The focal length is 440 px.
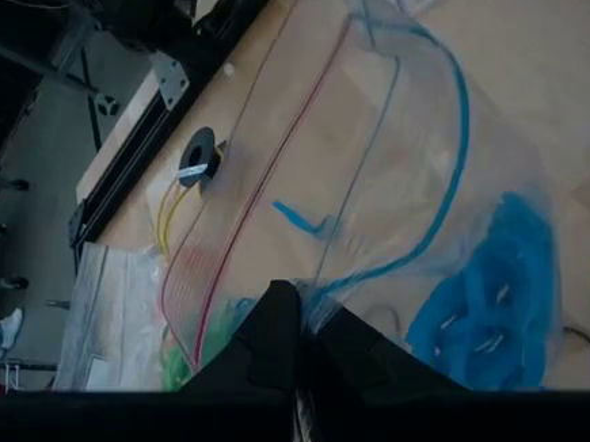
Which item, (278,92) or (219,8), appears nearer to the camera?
(278,92)

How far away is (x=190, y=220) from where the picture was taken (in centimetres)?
50.8

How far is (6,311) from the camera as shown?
3164mm

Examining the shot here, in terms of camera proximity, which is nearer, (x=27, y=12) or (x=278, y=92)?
(x=278, y=92)

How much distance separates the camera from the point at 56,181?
3158 mm

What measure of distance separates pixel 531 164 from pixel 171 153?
1.451 feet

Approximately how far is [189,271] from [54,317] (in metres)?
2.522

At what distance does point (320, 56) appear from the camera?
0.427 metres

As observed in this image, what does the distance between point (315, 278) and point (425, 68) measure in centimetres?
18.3

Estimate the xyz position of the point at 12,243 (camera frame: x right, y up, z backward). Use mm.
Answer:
(-2372, -188, -3490)

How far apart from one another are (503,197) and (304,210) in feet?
0.540

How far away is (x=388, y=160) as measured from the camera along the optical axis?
0.341m

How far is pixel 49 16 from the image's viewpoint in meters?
3.281

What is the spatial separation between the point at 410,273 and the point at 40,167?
3.946m

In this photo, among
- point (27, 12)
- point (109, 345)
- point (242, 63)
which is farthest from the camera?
point (27, 12)

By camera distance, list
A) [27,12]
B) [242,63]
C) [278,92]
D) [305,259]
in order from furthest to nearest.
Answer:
[27,12], [242,63], [278,92], [305,259]

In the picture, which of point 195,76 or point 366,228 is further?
point 195,76

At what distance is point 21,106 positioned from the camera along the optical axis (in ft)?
12.660

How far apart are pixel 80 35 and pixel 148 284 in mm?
3212

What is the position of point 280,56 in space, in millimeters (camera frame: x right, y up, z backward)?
(-17, 177, -473)

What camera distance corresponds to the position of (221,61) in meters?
0.551

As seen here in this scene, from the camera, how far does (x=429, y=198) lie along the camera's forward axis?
0.305 m

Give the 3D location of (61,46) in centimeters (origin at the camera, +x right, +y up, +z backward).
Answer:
(-179.4, 134.2, -322.1)
